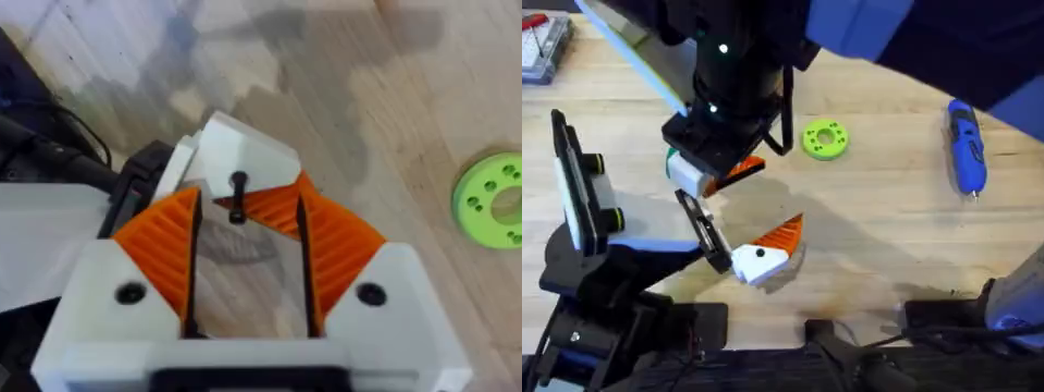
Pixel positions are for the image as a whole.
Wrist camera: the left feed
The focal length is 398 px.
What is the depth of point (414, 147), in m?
0.36
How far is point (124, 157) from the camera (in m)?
0.40
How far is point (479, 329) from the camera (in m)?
0.42
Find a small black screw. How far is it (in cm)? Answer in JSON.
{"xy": [238, 196], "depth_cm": 19.6}
